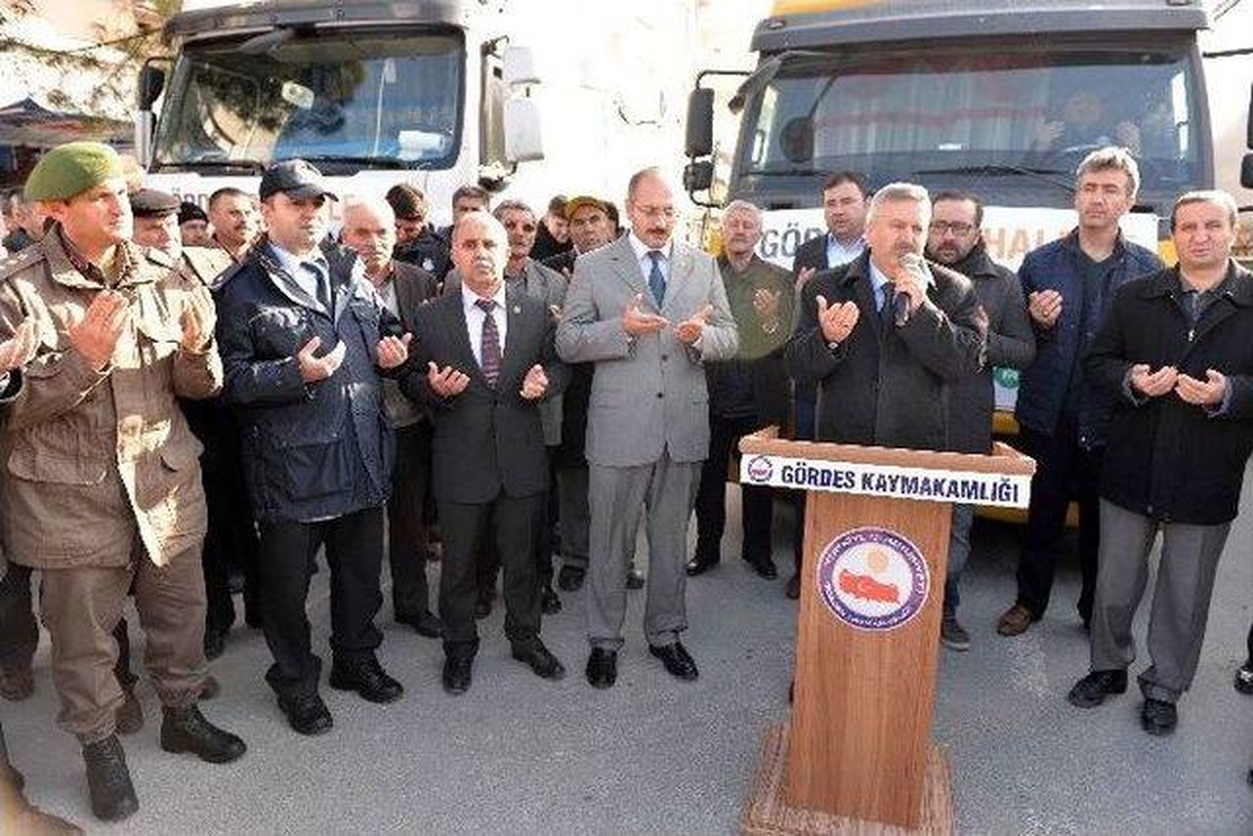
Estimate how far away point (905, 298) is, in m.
2.574
